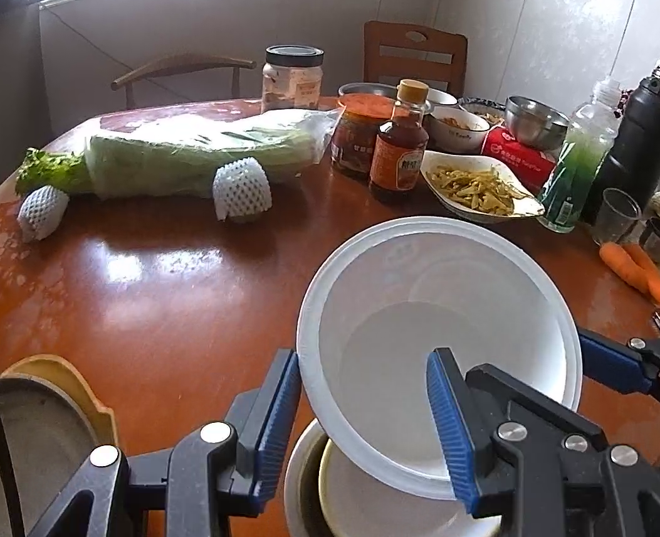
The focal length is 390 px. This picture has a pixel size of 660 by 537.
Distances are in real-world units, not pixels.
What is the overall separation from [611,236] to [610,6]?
75.6 cm

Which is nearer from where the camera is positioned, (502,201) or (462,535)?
(462,535)

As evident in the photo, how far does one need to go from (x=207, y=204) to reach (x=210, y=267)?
10.8 cm

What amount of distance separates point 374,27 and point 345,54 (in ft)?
0.79

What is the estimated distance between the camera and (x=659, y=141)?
37.0cm

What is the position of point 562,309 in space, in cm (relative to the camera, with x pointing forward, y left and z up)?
(13.3, -9.2, -1.7)

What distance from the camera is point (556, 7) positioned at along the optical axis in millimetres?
801

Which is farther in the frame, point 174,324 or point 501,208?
point 501,208

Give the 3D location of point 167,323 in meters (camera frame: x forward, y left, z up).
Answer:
(0.306, 0.139, -0.047)

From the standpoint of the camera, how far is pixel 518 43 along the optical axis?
0.99 m

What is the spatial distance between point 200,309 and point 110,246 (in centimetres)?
14.3

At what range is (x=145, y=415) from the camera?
0.24 metres

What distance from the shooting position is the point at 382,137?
0.43 m

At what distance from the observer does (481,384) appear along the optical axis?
0.392ft

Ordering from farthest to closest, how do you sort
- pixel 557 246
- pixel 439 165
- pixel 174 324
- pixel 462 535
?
pixel 439 165 > pixel 557 246 > pixel 174 324 > pixel 462 535

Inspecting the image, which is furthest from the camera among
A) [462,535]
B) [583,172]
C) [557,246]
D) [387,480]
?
[557,246]

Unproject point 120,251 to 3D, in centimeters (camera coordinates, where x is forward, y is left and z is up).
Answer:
(36.1, 22.1, 1.7)

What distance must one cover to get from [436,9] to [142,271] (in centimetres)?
156.1

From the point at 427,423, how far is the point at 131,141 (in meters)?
0.40

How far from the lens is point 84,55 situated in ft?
3.19

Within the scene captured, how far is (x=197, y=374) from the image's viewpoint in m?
0.28

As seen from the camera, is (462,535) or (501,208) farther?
(501,208)

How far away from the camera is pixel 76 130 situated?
1.876ft
